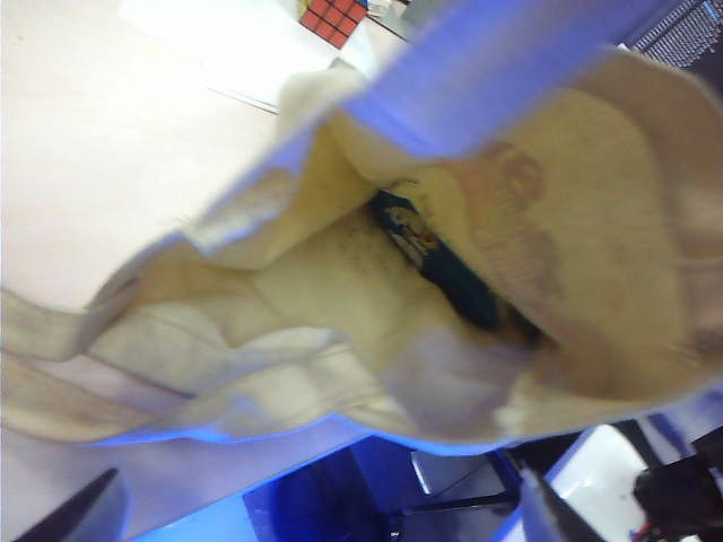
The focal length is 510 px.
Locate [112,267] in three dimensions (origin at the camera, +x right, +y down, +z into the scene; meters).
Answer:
(-0.142, -0.003, 0.283)

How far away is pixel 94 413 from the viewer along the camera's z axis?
9.14 inches

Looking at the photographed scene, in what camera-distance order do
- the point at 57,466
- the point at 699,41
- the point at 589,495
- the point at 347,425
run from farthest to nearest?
the point at 699,41 > the point at 589,495 > the point at 347,425 > the point at 57,466

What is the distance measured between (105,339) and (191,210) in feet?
0.391

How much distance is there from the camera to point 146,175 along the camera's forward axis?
0.331 m

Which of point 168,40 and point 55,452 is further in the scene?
point 168,40

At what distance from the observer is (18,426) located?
0.215 m

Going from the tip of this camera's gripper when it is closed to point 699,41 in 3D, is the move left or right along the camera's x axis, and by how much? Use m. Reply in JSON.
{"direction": "right", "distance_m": 0.670}

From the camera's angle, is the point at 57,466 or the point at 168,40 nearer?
the point at 57,466

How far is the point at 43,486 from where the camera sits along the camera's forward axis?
21.1 cm

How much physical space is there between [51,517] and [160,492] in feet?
0.581

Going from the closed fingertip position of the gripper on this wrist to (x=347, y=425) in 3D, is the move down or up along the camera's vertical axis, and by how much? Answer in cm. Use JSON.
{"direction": "down", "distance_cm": 5.8}

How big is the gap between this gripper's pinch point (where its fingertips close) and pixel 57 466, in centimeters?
18.0

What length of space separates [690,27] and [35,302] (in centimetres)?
122.0

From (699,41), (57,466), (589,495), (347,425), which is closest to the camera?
(57,466)

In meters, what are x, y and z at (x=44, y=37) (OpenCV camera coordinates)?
(-0.216, -0.156, 0.340)

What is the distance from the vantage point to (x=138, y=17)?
411 millimetres

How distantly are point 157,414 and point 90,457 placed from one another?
1.26 inches

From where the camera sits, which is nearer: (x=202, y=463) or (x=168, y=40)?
(x=202, y=463)

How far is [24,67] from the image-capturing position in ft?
1.038

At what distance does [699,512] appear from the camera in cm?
44.8

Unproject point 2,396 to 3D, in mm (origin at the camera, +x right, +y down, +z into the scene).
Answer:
(-156, 53, 217)

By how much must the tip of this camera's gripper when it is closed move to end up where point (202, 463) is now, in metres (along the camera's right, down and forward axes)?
(-0.074, 0.057, 0.161)

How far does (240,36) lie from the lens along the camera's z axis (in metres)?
0.488

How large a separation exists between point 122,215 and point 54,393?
0.116m

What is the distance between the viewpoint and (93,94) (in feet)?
1.115

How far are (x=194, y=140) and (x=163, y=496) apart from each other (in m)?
0.245
